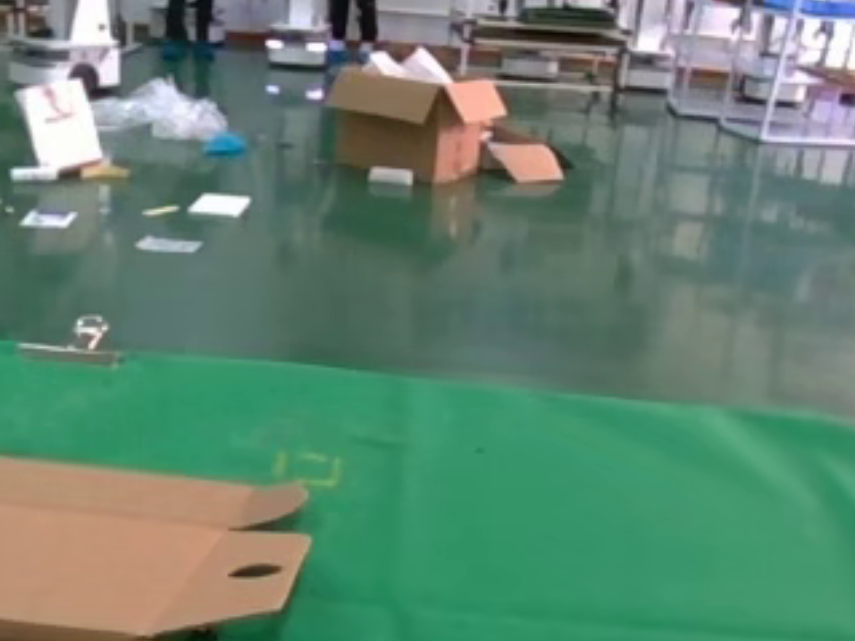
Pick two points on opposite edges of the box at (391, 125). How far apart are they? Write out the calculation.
Physical span ≈ 56.5 cm
Endpoints: (340, 120), (481, 134)
Apparent span = √((481 - 340)² + (134 - 120)²) = 142 px
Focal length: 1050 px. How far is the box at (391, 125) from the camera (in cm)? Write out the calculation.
Depth = focal length × physical span / apparent span = 1050 × 56.5 / 142 = 417.8 cm
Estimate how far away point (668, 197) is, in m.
4.133
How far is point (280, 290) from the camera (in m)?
3.041
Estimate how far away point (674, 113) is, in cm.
533.2
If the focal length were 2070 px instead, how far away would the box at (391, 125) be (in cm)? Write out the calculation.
Depth = focal length × physical span / apparent span = 2070 × 56.5 / 142 = 823.6 cm
